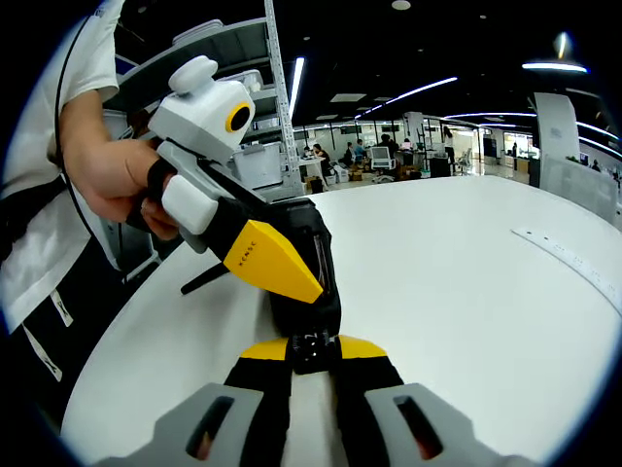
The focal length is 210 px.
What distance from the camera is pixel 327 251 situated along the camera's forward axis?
0.411 feet

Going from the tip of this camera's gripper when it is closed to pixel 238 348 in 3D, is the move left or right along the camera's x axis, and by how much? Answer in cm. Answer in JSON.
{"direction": "left", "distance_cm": 6.0}

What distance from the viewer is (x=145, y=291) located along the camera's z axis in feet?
0.71

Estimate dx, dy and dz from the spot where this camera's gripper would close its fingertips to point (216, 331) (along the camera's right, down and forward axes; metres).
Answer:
(-0.087, 0.014, 0.020)

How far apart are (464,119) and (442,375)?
7011 millimetres

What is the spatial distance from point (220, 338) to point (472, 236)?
305 millimetres

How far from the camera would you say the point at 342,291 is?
6.86 inches

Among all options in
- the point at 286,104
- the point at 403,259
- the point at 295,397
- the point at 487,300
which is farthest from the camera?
the point at 286,104

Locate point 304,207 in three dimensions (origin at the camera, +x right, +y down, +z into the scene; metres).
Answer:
(-0.007, -0.021, 0.133)

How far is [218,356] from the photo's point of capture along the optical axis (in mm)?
121

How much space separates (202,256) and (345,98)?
17.940 ft

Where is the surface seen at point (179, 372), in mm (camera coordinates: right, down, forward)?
(-100, 97, 103)

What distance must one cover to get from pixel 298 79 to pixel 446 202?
3.75 metres

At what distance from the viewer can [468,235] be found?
0.22 metres

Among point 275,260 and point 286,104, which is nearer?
point 275,260

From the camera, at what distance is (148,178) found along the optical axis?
0.10 meters

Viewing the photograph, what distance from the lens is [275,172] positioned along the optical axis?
117.3 cm

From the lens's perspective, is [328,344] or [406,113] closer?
[328,344]

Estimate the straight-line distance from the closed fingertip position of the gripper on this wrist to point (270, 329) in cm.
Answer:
4.3

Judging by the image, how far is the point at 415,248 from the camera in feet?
0.71

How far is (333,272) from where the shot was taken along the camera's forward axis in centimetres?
12.9

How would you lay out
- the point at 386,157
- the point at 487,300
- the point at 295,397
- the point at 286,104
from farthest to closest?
the point at 386,157 → the point at 286,104 → the point at 487,300 → the point at 295,397

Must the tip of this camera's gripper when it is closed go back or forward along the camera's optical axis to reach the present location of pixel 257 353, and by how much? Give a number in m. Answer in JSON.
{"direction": "back", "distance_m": 0.041}

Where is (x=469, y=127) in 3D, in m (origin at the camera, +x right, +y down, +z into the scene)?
(4.686, -3.394, 4.196)

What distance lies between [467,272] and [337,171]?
193.92 inches

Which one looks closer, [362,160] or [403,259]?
[403,259]

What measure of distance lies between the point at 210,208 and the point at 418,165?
16.858 feet
